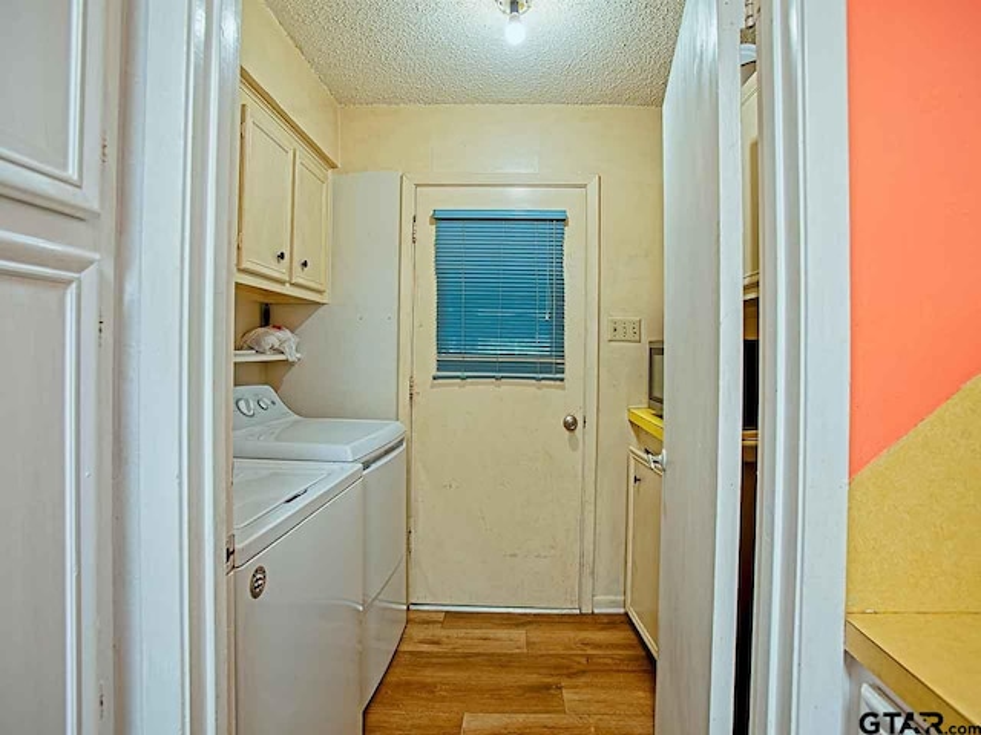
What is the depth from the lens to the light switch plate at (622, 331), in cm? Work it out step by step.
Edges: (607, 330), (641, 330)
Actual span across the line of sight ≈ 15.6 cm
Apparent span = 641 - 607 = 34 px
Focal length ≈ 560 px
Depth = focal length * actual span / apparent span = 560 * 15.6 / 34 = 256.9 cm
